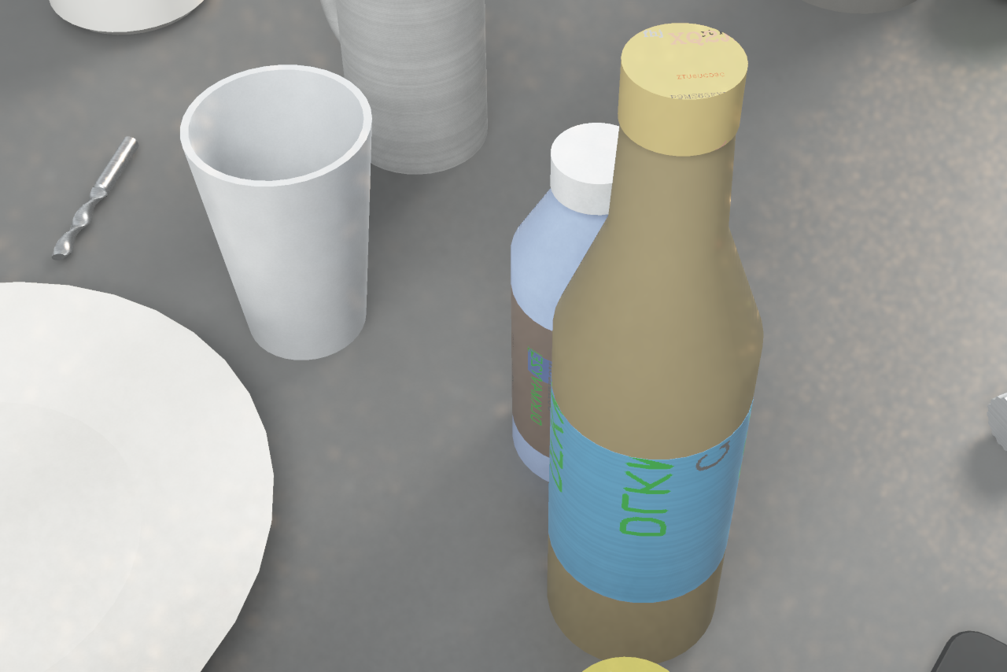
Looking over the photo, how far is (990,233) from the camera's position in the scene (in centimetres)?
63.4

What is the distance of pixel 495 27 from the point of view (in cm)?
74.2

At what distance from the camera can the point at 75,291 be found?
58.7cm

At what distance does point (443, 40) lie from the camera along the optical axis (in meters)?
0.614

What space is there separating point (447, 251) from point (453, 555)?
0.159 meters

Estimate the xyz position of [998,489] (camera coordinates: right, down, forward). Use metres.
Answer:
(0.186, 0.058, 0.540)

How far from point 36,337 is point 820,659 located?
12.94 inches

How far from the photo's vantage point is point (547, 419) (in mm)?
517

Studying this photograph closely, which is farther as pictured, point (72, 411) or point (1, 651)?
point (72, 411)

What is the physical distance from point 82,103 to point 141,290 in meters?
0.138

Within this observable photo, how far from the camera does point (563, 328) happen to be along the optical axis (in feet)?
1.316

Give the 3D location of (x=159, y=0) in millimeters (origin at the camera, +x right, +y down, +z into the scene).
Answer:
(-174, -170, 726)

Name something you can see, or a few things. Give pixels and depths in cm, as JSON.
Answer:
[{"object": "bottle", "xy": [654, 363], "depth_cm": 38.3}]

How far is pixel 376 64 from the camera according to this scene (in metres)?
0.622

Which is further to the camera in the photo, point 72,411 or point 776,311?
point 776,311

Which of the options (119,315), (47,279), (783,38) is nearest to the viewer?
(119,315)

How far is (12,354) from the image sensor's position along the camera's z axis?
0.577 m

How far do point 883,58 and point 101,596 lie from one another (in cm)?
45.8
